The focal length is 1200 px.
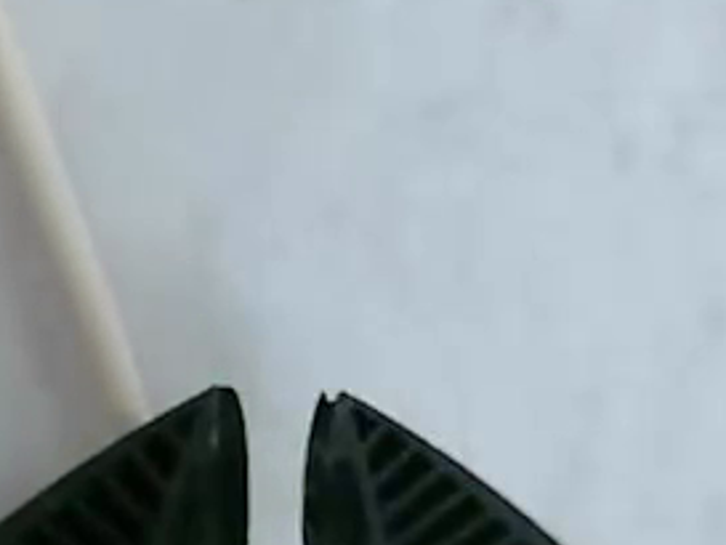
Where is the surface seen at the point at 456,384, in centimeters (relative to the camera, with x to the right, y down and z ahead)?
(1.3, 1.5, 16.3)

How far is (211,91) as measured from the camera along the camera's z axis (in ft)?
0.509

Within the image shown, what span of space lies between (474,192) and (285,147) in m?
0.027

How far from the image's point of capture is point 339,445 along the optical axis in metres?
0.123

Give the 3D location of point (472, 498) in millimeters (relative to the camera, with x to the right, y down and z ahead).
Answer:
(10, 22, 114)

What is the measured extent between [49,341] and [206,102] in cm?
3.7

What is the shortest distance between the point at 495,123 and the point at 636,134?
0.021 metres

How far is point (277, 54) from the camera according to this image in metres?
0.158

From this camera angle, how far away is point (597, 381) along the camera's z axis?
0.170 metres

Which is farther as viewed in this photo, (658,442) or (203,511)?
(658,442)

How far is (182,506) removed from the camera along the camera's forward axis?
0.114 m

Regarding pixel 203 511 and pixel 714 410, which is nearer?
pixel 203 511

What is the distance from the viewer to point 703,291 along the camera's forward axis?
17.3cm

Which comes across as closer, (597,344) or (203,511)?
(203,511)

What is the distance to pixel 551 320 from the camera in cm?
16.5

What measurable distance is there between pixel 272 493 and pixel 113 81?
5.6 centimetres

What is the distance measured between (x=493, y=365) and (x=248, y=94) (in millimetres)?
49

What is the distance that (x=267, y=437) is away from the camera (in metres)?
0.153

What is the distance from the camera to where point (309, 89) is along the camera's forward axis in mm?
158

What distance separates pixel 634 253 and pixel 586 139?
1.8 centimetres

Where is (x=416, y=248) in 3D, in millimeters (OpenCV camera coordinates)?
(7, -3, 161)
